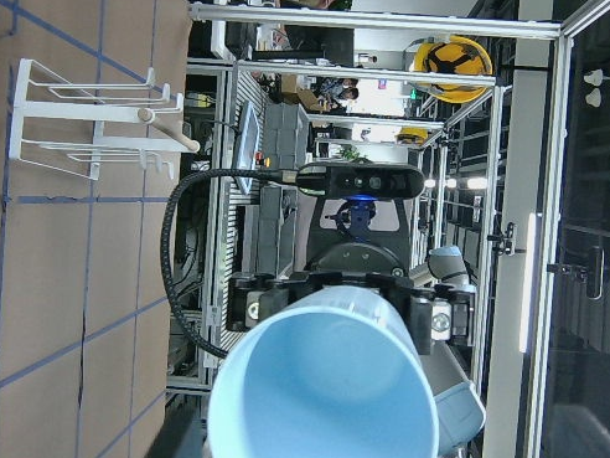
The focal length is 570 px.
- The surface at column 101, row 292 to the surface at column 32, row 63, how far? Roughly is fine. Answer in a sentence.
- It comes to 17 inches.
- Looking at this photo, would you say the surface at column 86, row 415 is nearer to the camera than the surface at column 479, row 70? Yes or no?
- yes
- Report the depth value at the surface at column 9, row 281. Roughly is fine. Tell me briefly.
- Close to 30 inches.
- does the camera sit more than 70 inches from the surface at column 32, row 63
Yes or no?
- no
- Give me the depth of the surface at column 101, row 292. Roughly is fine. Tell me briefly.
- Looks like 41 inches.
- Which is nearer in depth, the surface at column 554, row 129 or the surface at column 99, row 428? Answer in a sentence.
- The surface at column 99, row 428 is closer to the camera.
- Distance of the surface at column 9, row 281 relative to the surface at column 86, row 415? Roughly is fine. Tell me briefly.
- Somewhere around 15 inches.
